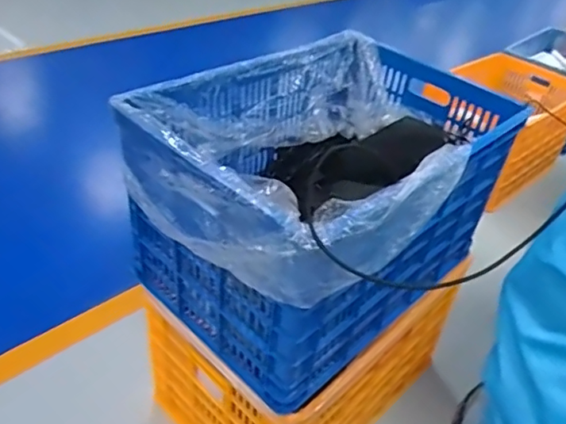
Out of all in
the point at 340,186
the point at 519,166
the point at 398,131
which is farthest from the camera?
the point at 519,166

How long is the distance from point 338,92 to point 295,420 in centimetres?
73.3

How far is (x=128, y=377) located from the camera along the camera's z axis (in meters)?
1.397

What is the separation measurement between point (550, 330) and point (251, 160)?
748 mm

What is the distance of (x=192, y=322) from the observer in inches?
41.24

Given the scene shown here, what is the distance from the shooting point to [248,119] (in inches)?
44.18

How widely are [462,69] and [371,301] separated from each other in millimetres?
1943

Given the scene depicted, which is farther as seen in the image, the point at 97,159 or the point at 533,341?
the point at 97,159

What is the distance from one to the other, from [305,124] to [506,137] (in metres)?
0.446

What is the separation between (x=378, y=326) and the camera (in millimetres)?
1067

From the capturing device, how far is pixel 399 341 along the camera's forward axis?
1.153 meters

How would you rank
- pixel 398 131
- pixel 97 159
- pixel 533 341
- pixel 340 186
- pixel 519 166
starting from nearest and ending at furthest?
pixel 533 341, pixel 340 186, pixel 398 131, pixel 519 166, pixel 97 159

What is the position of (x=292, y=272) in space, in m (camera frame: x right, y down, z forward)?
(0.013, 0.077, 0.688)

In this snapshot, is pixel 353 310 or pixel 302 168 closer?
pixel 353 310

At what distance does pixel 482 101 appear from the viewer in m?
1.145

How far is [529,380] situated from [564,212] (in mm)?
212

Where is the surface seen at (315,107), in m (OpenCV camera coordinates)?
(0.077, -0.245, 1.220)

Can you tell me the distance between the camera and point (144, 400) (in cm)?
136.9

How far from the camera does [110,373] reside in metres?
1.398

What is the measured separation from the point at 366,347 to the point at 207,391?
354mm

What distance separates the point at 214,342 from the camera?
99.9cm

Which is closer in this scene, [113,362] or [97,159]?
[113,362]

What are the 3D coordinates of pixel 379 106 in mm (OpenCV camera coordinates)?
(234, -257, 1268)
